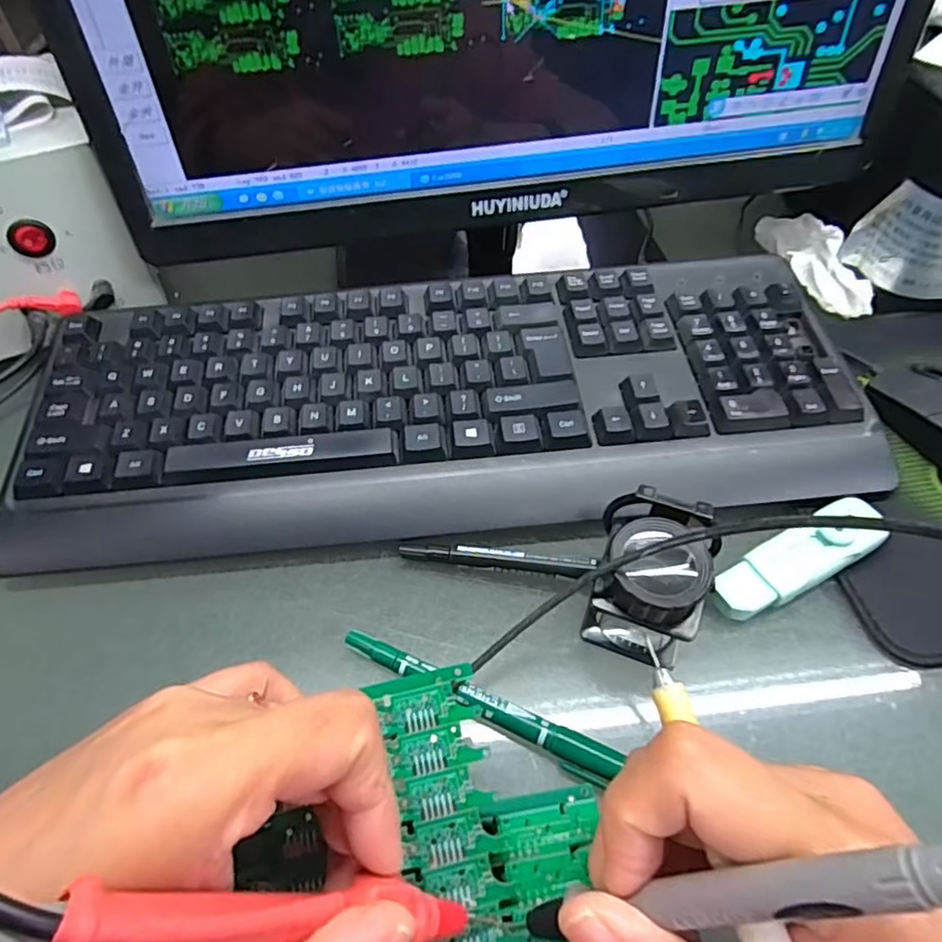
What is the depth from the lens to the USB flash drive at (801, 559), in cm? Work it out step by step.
Edge pixels: (717, 608), (877, 510)
Actual size across the view ≈ 8.4 cm
Apparent size = √((877 - 717)² + (608 - 510)²) = 188 px
Focal length ≈ 610 px
Distance = focal length × actual size / apparent size = 610 × 8.4 / 188 = 27.3 cm
